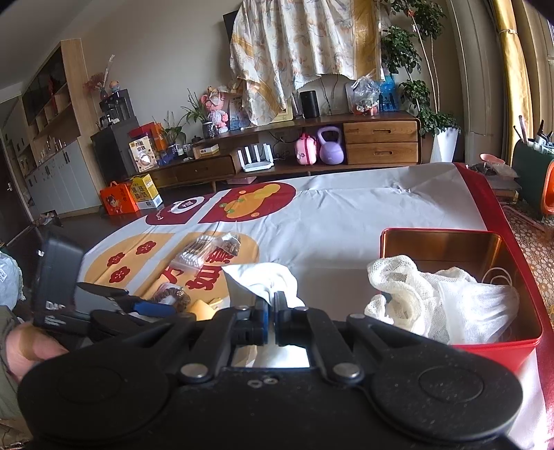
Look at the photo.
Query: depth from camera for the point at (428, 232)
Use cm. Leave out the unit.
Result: 28.8
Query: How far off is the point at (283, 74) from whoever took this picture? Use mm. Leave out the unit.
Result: 1582
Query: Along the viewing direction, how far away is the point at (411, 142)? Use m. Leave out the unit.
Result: 1.396
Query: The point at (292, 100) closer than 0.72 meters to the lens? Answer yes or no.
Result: No.
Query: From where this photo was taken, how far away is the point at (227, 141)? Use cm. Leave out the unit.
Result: 189.7
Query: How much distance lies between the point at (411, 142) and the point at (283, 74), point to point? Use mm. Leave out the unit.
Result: 996
